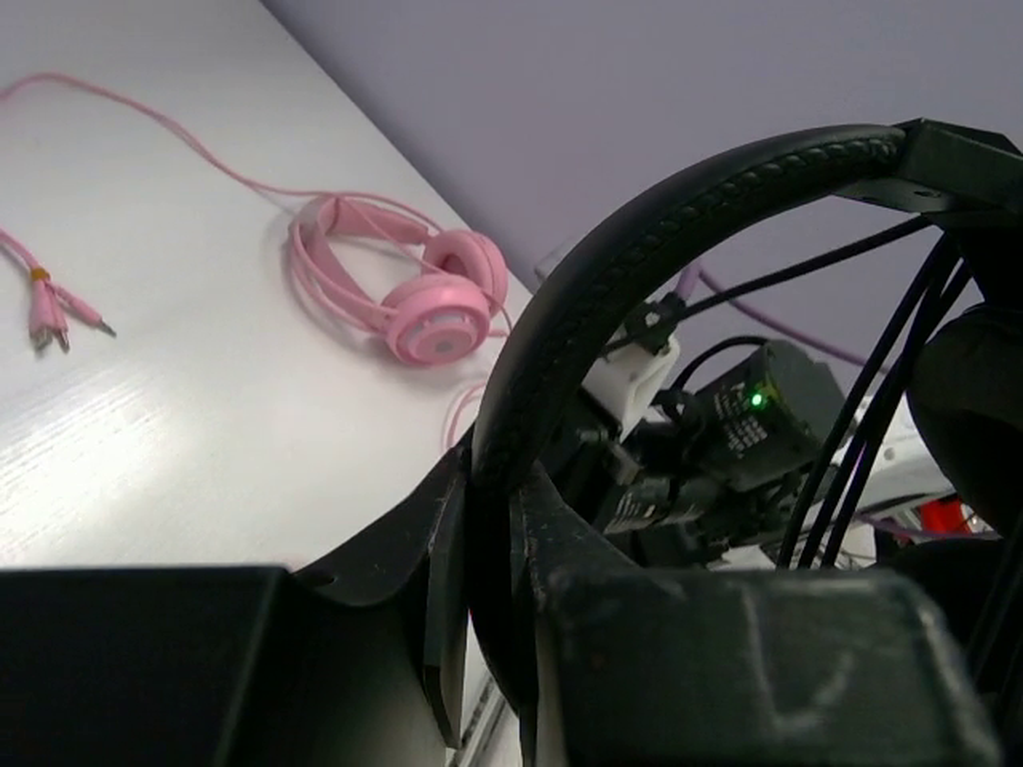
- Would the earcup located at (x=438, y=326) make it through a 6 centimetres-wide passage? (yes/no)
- no
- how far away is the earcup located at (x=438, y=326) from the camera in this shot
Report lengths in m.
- 0.571 metres
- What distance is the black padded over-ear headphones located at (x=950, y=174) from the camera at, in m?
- 0.106 metres
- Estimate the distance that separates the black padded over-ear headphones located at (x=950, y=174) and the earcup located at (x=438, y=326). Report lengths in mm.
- 487 millimetres
